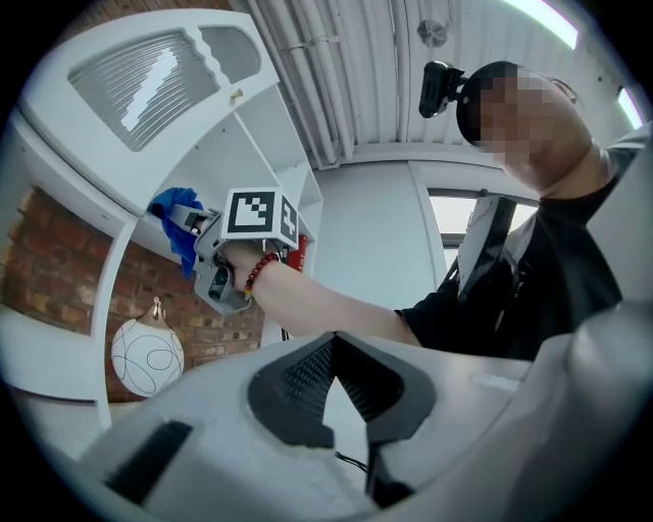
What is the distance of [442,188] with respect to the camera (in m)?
1.547

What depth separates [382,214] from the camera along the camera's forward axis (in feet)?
4.089

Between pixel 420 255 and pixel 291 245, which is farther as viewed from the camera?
pixel 420 255

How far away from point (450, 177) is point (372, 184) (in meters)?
0.982

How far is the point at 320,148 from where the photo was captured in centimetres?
129.8

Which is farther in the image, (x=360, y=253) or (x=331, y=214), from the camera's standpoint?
(x=331, y=214)

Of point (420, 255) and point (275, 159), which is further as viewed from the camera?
point (420, 255)

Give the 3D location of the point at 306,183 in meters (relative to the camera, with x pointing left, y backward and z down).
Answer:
(0.136, -0.840, -0.448)

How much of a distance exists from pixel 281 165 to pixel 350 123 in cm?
119.6

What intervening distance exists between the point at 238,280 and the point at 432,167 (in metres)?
1.962

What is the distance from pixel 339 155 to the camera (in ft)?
4.600

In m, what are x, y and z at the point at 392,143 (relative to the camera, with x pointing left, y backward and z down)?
(-0.695, -1.411, -1.301)

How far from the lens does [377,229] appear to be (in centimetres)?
119.8

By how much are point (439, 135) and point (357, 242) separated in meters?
1.608

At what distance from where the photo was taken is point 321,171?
1.659 m

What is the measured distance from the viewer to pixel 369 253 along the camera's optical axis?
1.132m

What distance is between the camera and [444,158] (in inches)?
49.56

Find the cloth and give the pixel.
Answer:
[184,243]
